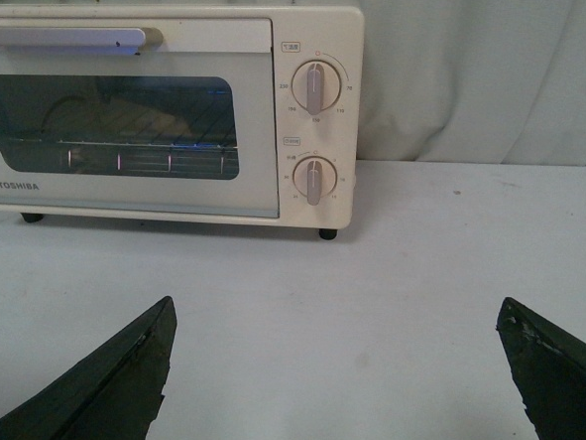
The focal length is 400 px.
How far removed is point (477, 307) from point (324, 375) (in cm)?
14.2

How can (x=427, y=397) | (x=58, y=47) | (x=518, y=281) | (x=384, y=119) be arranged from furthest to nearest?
(x=384, y=119) > (x=518, y=281) > (x=58, y=47) > (x=427, y=397)

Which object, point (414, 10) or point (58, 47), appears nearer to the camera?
point (58, 47)

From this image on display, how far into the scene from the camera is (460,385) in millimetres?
254

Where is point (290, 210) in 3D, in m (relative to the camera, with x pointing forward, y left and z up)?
(0.350, 0.003, 0.009)

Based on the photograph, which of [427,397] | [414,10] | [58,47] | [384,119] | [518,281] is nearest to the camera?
[427,397]

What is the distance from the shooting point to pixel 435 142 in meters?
0.529

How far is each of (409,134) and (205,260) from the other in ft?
1.056

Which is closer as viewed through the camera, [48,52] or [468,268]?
[48,52]

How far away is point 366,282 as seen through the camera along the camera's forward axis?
340 mm

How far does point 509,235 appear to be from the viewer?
0.401 m

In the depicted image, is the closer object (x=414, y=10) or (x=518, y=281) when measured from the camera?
(x=518, y=281)

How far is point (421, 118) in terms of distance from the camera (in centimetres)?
50.8

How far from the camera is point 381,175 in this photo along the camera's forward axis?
51.5cm

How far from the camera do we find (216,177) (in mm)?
344

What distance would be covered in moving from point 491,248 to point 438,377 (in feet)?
0.574

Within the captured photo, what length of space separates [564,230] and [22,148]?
539 mm

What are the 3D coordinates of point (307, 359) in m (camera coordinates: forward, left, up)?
(0.273, -0.010, -0.096)

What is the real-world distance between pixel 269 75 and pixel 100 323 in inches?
8.87

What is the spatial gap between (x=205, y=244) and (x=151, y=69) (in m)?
0.165

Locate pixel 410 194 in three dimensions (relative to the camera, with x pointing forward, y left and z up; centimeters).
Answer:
(47.3, -14.2, 3.1)

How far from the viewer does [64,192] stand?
37.2 cm

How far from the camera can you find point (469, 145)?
0.527m
